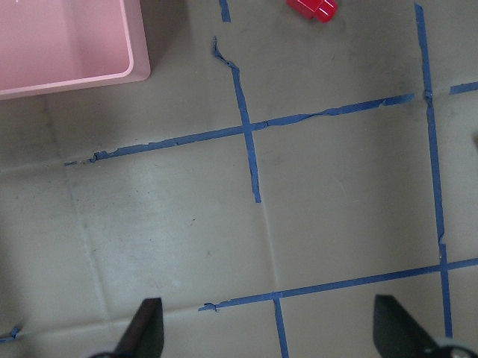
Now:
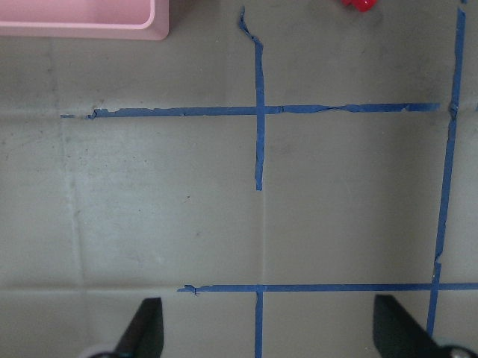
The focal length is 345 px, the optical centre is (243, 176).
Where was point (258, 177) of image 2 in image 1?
[255, 191]
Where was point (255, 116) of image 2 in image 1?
[242, 135]
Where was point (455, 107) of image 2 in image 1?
[430, 94]
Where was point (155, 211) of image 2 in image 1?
[165, 238]
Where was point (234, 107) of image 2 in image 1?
[222, 129]
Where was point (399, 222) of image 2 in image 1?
[397, 211]
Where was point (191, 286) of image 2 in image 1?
[210, 303]
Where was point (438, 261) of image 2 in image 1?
[441, 242]
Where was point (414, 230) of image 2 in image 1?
[413, 216]
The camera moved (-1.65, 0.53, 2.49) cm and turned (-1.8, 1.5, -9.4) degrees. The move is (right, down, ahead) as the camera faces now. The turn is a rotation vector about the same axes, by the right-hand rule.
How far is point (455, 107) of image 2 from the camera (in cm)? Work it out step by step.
Same point in image 1: (430, 94)
Lens distortion: small
Corrected for the turn = (430, 94) rotated by (1.8, -1.5, 9.4) degrees = (431, 115)
Parallax in x = 431 - 455 = -24 px
Pixels from centre = 431 - 243 = 188 px
Depth = (focal length * move right - pixels from centre * move ahead) / parallax = (345 * (-1.65) - 188 * 2.49) / (-24) = (-569.25 - 468.12) / (-24) = -1037.37 / (-24) = 43.2 cm
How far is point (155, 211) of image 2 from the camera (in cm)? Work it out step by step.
Same point in image 1: (165, 238)
Lens distortion: small
Corrected for the turn = (165, 238) rotated by (1.8, -1.5, 9.4) degrees = (148, 213)
Parallax in x = 148 - 155 = -7 px, too small to triangulate
Depth by eye: about 45.6 cm
